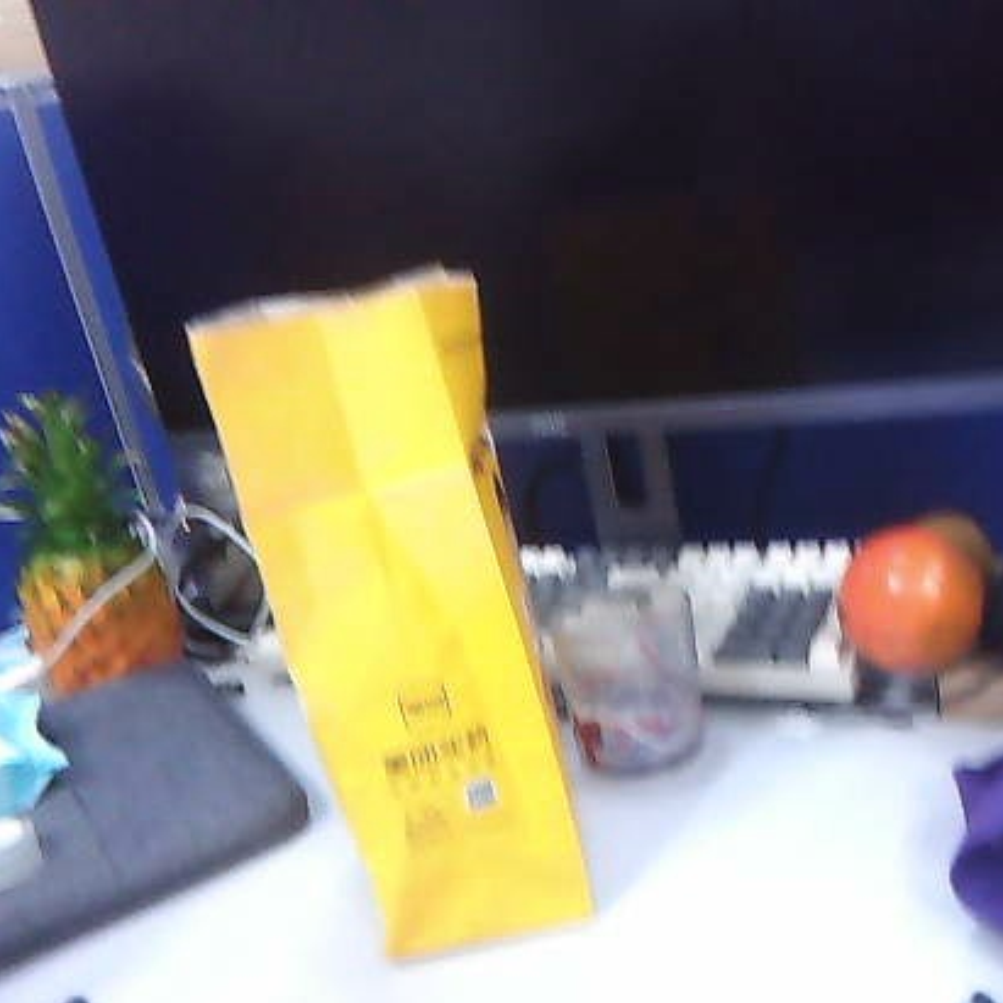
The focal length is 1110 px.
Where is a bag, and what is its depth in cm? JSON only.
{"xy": [386, 613], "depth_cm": 44.0}
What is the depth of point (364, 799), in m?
0.464
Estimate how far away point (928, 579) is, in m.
0.584
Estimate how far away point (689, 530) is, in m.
0.807
